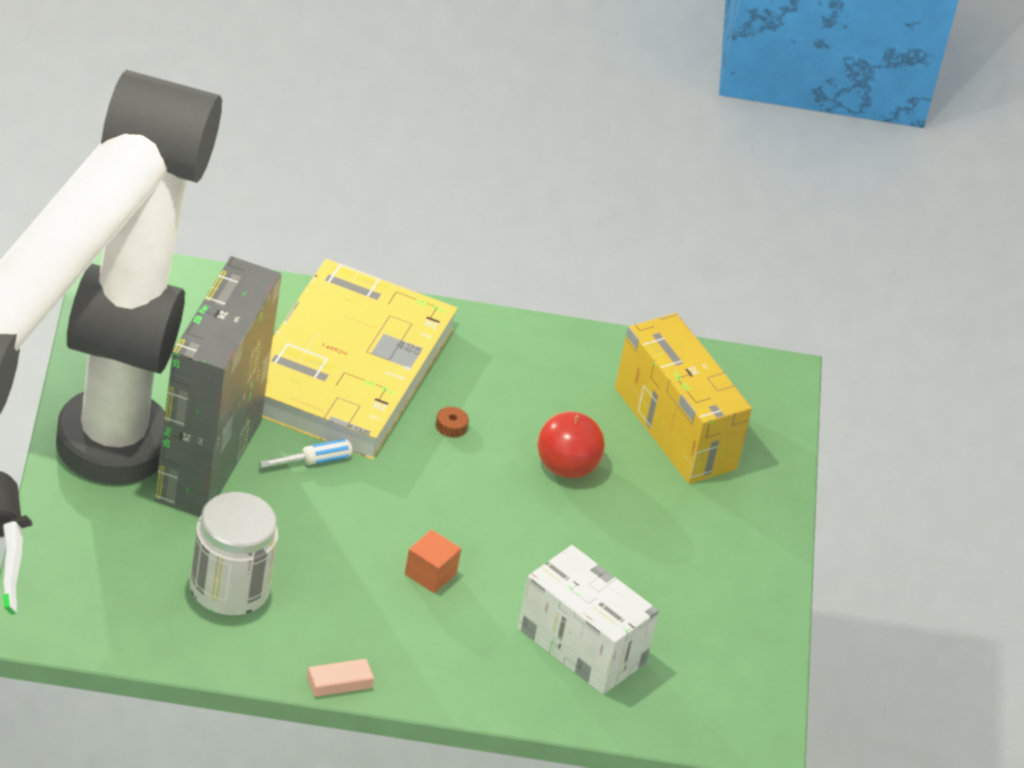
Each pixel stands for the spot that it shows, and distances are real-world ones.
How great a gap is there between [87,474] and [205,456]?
149 millimetres

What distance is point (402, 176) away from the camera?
238.48 inches

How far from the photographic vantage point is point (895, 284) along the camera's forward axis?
6.04 metres

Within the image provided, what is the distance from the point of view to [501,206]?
19.820 ft

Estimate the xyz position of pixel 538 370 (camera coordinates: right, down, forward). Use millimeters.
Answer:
(30, -15, 4851)

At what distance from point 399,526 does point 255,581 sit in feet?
0.73

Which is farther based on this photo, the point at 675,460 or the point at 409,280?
the point at 409,280

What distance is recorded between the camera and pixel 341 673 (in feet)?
14.63

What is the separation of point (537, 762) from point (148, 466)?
883 millimetres

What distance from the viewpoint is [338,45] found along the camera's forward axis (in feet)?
20.48

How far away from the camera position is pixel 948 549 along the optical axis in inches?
223.50

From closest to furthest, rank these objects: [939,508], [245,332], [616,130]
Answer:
[245,332], [939,508], [616,130]

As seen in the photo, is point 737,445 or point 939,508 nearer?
point 737,445

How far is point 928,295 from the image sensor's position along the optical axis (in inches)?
237.49

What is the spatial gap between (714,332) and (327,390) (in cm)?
127.8

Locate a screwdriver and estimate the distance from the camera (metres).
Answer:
[315, 454], 4.681 metres

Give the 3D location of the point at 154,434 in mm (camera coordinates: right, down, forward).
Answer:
(-382, 54, 4644)

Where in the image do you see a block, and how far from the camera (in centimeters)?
(340,677), 445.5 centimeters

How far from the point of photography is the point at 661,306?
5.94 metres
